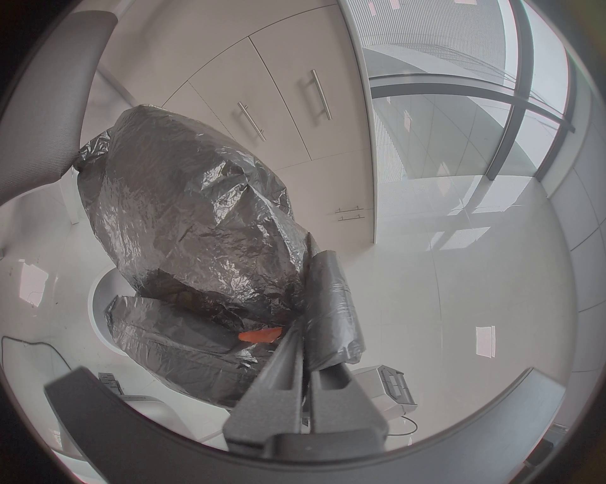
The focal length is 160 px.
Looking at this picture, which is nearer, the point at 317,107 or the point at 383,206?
the point at 317,107

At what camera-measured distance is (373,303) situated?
37.68 inches

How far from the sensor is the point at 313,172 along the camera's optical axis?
0.633 metres

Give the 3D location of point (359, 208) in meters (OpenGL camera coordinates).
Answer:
(0.286, 0.175, -0.807)

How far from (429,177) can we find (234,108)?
151.5 cm

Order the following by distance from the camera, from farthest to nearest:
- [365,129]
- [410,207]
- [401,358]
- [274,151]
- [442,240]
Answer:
[410,207] → [442,240] → [401,358] → [274,151] → [365,129]

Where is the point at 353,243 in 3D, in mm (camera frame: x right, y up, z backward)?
(370, -8, -1180)

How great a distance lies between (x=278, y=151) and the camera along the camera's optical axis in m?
0.555

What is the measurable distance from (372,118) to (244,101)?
385 millimetres

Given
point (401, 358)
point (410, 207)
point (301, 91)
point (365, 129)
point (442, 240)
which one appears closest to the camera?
point (301, 91)

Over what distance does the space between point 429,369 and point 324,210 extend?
3.702ft

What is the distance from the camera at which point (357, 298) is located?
1.007m

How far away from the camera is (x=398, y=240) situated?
3.454 ft

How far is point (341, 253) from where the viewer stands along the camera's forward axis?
1.183 metres

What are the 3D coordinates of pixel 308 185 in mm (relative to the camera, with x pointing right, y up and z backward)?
(24, 257, -707)

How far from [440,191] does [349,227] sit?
2.937 ft

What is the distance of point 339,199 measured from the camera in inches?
30.01

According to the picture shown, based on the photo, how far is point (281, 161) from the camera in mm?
601

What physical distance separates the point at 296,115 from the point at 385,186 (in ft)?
3.668

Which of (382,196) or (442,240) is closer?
(442,240)

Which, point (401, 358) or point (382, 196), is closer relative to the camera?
point (401, 358)

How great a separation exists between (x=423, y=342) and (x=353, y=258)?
2.357 feet

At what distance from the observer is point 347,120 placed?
415mm
